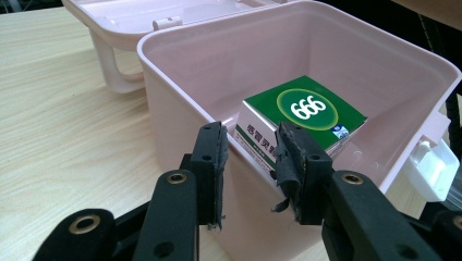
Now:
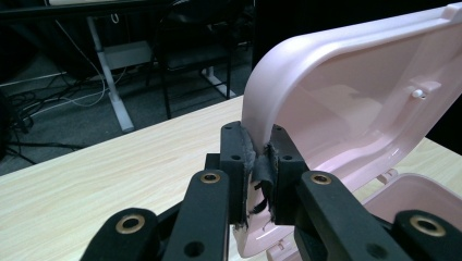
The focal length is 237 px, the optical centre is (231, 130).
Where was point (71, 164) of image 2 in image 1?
out of view
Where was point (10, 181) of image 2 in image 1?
out of view
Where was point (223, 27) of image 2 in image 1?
out of view
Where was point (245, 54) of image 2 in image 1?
out of view
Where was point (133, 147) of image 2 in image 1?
[28, 24]
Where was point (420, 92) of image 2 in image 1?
out of view
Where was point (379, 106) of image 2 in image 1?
out of view
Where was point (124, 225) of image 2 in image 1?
on the gripper
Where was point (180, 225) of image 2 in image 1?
on the gripper
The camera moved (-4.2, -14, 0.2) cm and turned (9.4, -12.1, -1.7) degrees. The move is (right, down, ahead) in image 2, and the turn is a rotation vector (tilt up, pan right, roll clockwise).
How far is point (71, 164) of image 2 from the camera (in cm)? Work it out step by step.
In image 1: out of view, so can't triangulate
Estimated depth: about 41.2 cm
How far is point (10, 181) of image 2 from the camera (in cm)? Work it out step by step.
In image 1: out of view, so can't triangulate
Estimated depth: about 38.3 cm
